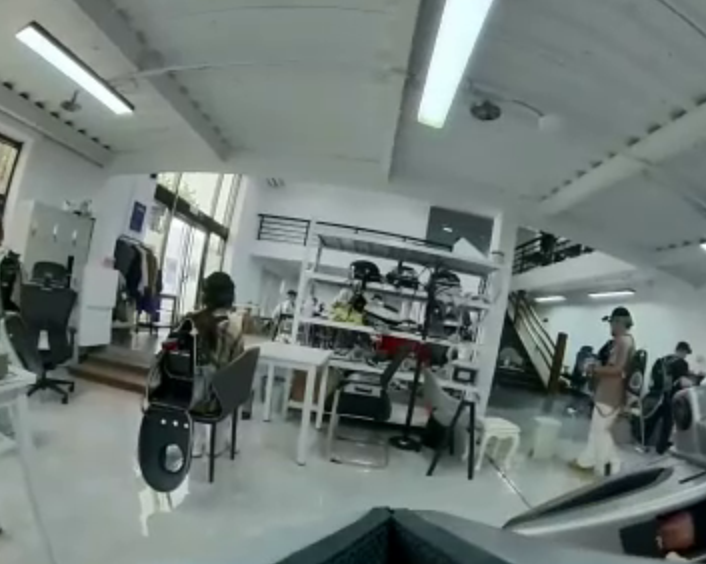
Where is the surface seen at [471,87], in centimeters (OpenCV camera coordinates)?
(81.4, -148.0, 206.2)

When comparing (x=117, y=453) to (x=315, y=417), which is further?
(x=315, y=417)

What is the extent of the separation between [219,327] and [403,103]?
2.218m

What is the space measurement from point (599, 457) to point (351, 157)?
411.5 centimetres

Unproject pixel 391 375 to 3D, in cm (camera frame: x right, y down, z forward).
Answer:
(28.0, 68.9, 217.0)

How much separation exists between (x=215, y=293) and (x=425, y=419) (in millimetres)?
2208

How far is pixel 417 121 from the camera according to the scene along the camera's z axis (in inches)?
103.80

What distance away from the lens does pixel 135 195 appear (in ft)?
14.514

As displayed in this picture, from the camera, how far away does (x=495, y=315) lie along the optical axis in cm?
309.8

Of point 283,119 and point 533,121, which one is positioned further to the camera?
point 283,119

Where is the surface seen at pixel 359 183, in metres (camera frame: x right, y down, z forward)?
(0.059, -1.143, 3.554)

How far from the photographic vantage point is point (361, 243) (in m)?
3.069

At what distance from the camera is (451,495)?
162.1 cm

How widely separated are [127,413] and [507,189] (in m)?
4.488

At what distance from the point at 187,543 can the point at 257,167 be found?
3670mm

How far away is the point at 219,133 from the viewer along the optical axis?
129.61 inches

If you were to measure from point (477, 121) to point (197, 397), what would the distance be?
2.851 metres

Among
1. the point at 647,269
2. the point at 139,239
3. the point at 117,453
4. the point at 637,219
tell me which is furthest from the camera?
the point at 139,239

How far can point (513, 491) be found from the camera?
1695 mm

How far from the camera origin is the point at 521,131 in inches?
92.21

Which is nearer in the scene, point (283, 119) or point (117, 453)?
point (117, 453)

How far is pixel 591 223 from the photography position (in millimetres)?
3340

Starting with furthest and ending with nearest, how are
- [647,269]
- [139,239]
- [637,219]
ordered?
[139,239]
[647,269]
[637,219]
